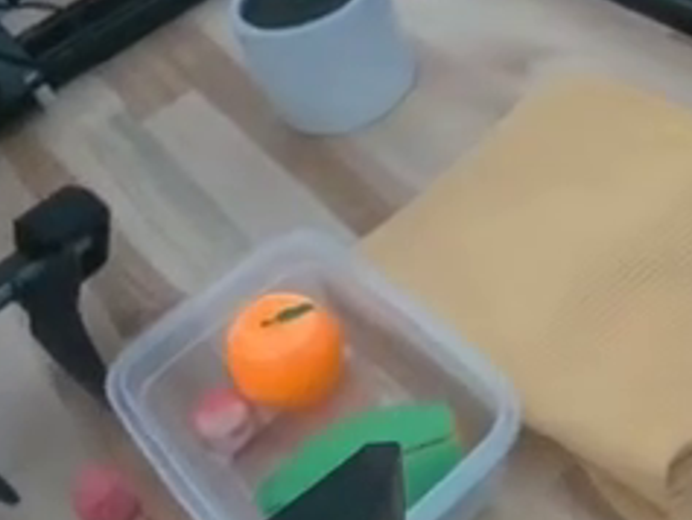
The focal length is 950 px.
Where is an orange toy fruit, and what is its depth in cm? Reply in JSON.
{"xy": [281, 334], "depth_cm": 41.6}
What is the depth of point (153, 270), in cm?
54.4
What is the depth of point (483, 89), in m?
0.58
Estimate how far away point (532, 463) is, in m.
0.40
